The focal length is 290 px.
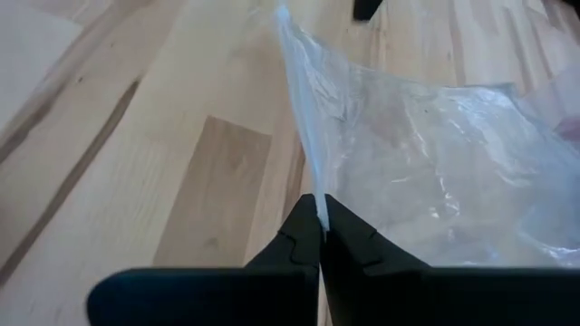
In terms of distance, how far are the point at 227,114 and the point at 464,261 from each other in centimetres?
19.8

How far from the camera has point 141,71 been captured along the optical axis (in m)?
0.18

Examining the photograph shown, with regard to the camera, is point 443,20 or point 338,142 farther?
point 443,20

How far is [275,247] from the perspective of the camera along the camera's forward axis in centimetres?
6.7

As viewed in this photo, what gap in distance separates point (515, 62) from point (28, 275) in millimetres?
497

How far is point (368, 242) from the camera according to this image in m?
0.07

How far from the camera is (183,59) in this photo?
19.8 centimetres

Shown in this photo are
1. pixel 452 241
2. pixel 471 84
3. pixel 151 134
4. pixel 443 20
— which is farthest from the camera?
pixel 443 20

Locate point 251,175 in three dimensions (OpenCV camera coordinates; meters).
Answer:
(-0.023, 0.008, 0.182)

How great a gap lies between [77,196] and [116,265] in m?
0.04

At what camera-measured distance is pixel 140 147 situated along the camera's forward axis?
0.539ft

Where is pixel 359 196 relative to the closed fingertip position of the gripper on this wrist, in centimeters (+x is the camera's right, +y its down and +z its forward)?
(3.8, 0.5, 9.7)

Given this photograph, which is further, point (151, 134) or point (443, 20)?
point (443, 20)

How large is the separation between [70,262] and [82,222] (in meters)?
0.02

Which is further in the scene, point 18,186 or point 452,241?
point 452,241

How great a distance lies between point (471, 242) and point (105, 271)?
24.0 centimetres

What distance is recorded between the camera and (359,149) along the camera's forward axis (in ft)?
0.73

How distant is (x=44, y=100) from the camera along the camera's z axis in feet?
0.51

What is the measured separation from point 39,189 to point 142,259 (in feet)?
0.19

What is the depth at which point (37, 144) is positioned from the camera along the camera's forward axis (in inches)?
5.77

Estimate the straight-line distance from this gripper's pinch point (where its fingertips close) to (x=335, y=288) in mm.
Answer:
34

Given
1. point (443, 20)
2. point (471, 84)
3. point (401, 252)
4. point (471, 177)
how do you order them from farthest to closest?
point (443, 20)
point (471, 84)
point (471, 177)
point (401, 252)

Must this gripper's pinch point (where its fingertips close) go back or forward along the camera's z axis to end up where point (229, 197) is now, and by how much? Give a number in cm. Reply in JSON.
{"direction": "forward", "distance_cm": 6.2}

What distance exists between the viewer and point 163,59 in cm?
19.2

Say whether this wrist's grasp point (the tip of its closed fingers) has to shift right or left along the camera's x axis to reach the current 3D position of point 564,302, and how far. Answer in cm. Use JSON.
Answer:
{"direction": "right", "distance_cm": 2.3}

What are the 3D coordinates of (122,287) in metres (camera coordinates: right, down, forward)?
(-0.019, 0.014, 0.034)

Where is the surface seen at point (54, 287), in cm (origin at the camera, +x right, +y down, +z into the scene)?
(-10.2, 5.4, 12.7)
